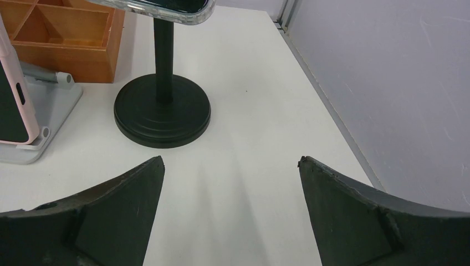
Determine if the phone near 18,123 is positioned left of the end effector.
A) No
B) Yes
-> B
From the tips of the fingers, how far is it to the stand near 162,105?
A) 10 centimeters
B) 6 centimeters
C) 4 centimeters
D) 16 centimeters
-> D
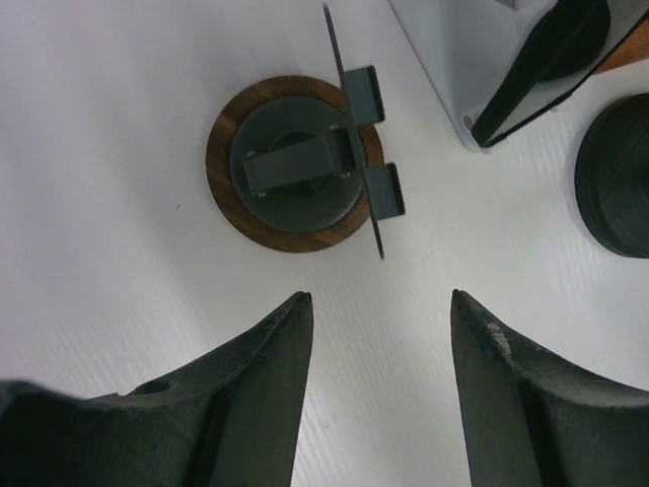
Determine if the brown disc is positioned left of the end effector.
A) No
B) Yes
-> B
